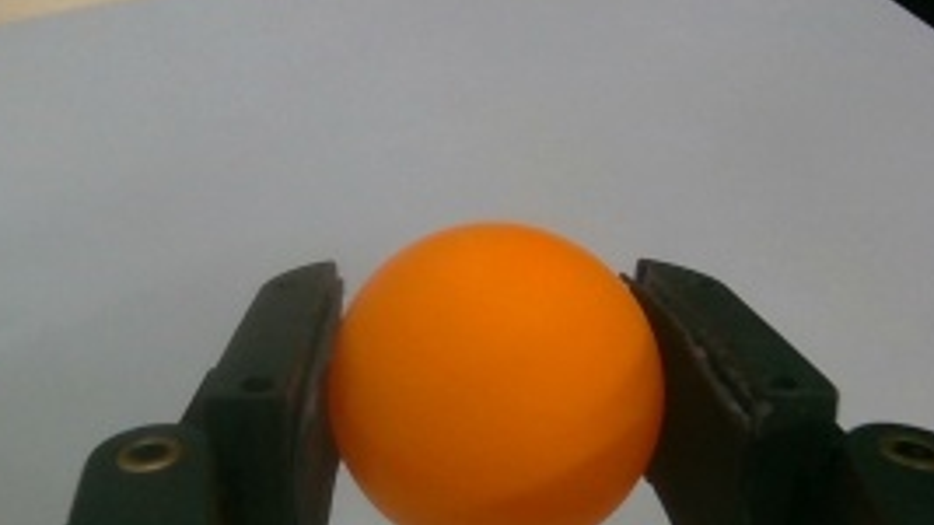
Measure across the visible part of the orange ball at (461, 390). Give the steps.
True span: about 3.4 cm
Endpoints: (330, 390), (662, 390)
Span in the image = 662 - 330 = 332 px
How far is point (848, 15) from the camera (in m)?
0.459
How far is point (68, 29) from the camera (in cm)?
29.1
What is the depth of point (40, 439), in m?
0.197
